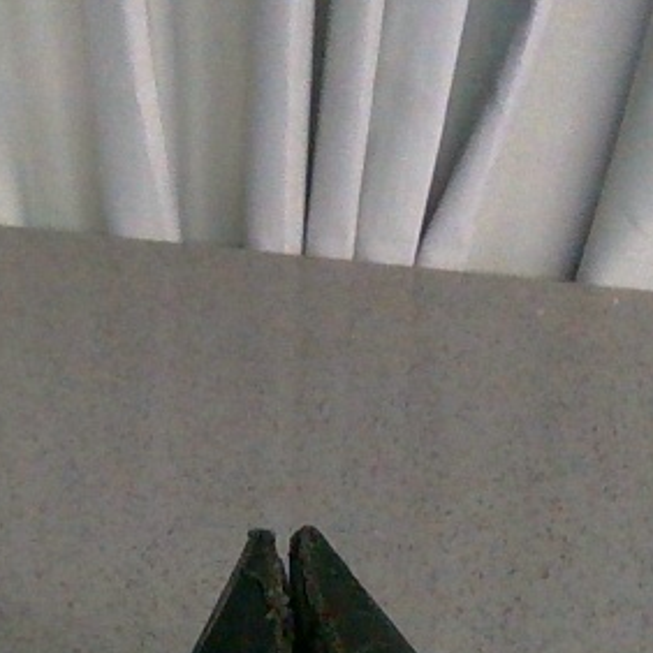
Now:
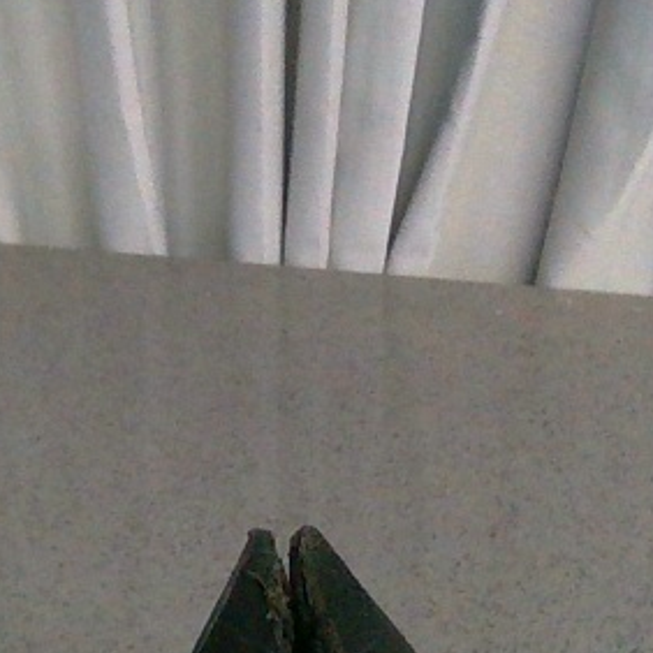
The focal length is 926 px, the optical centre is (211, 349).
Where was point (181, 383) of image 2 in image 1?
[198, 389]
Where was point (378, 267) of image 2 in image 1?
[408, 259]
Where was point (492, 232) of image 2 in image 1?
[531, 225]
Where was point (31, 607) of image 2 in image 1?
out of view
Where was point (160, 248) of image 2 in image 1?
[173, 233]
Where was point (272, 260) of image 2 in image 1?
[293, 250]
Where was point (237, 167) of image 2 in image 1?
[258, 150]
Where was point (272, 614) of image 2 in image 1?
on the gripper
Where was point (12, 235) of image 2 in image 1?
[13, 214]
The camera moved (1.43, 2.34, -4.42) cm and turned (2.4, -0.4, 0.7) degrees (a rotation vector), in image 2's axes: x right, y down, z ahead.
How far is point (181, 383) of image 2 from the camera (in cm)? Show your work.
Match in image 1: (198, 389)
Lens distortion: small
Corrected for the turn = (198, 389) rotated by (-2.4, 0.4, -0.7) degrees = (205, 428)
Parallax in y = 428 − 383 = 45 px
Pixels from centre = 428 − 349 = 79 px
Depth = (focal length × move down − pixels from centre × move ahead) / parallax = (926 × 2.34 − 79 × (-4.42)) / 45 = (2166.84 − (-349.18)) / 45 = 2516.02 / 45 = 55.9 cm
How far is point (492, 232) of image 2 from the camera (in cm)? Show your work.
Match in image 1: (531, 225)
Lens distortion: small
Corrected for the turn = (531, 225) rotated by (-2.4, 0.4, -0.7) degrees = (535, 260)
Parallax in x = 535 − 492 = 43 px
Pixels from centre = 535 − 211 = 324 px
Depth = (focal length × move right − pixels from centre × move ahead) / parallax = (926 × 1.43 − 324 × (-4.42)) / 43 = (1324.18 − (-1432.08)) / 43 = 2756.26 / 43 = 64.1 cm
